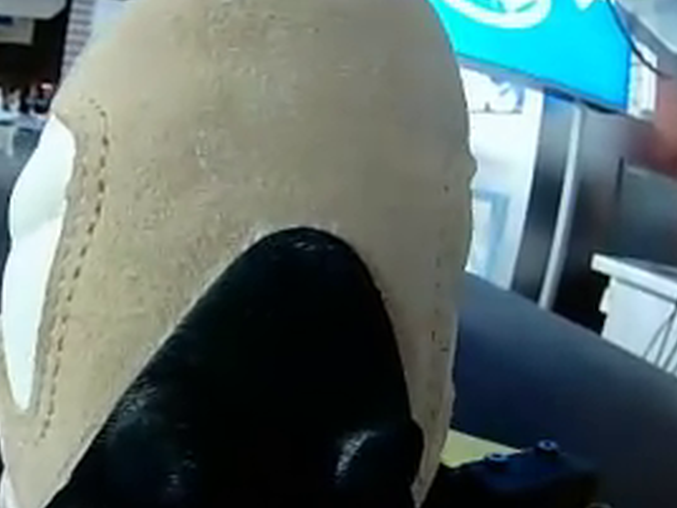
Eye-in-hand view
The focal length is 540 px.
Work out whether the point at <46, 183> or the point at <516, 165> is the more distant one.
The point at <516, 165> is more distant.
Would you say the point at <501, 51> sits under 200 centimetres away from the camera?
Yes.
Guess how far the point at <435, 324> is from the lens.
It's about 7.2 centimetres away.
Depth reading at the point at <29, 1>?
Close to 497.2 centimetres.
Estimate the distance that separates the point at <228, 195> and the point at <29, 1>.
The distance is about 671.1 centimetres.
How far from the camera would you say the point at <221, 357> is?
It's roughly 5.6 centimetres from the lens.
